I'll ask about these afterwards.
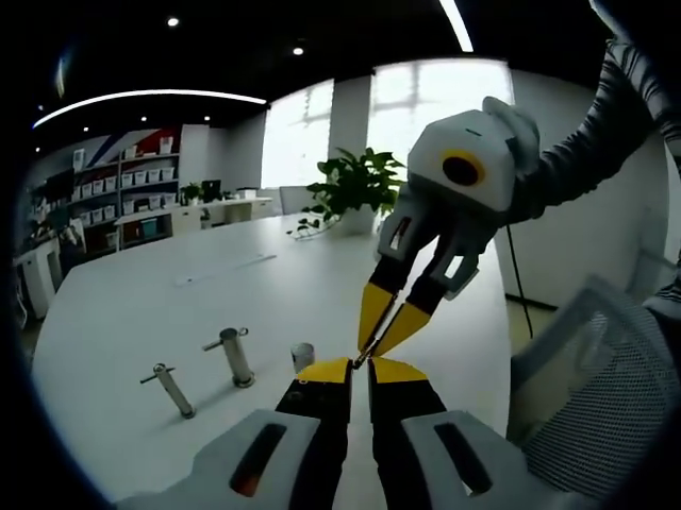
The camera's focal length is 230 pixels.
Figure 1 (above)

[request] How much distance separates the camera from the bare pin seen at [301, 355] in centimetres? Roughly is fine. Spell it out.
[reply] Seventeen centimetres.
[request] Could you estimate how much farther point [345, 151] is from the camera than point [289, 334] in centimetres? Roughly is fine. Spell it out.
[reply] Fifty-five centimetres.
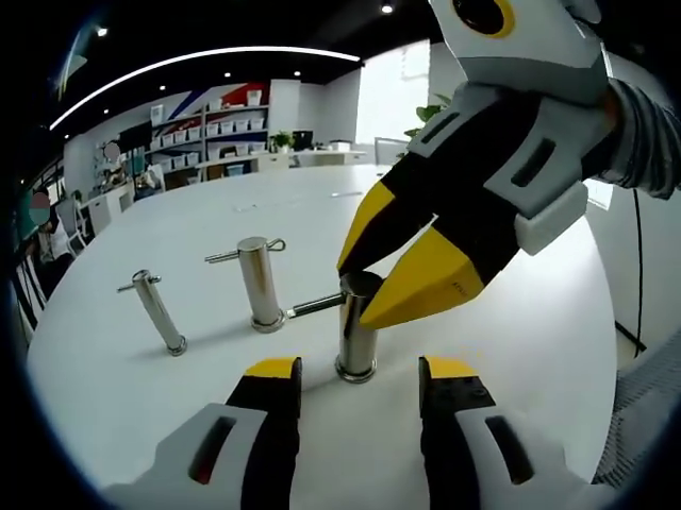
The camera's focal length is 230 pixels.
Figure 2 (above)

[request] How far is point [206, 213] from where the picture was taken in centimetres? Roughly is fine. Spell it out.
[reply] Thirty-eight centimetres.
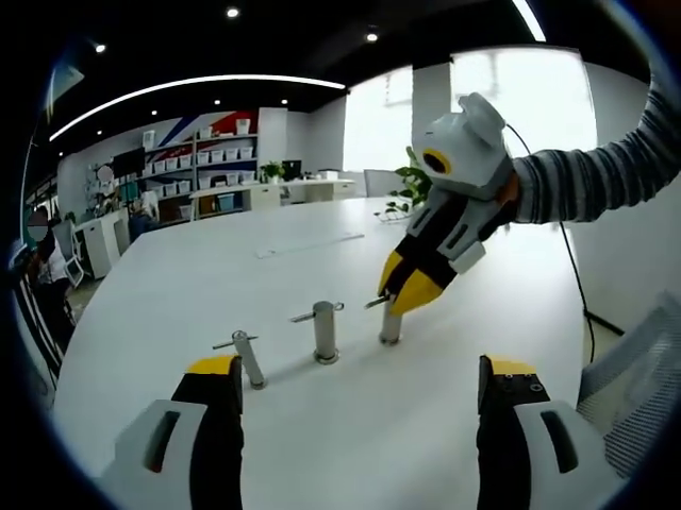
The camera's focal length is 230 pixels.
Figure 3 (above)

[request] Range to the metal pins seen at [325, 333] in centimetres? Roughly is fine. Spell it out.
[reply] Twenty centimetres.
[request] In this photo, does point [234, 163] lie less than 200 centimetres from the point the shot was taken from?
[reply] No.
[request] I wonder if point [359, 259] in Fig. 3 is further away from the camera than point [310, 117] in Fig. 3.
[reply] No.
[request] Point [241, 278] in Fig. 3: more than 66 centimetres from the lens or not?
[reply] No.
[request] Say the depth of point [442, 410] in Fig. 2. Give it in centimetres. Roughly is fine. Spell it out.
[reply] Six centimetres.
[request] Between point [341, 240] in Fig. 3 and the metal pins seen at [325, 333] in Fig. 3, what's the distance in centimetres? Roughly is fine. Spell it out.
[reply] Forty centimetres.
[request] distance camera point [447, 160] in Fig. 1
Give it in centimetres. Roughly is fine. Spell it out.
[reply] Eleven centimetres.
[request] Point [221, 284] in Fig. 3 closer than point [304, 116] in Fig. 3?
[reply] Yes.
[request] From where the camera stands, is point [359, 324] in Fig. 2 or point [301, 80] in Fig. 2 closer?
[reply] Point [359, 324] in Fig. 2.
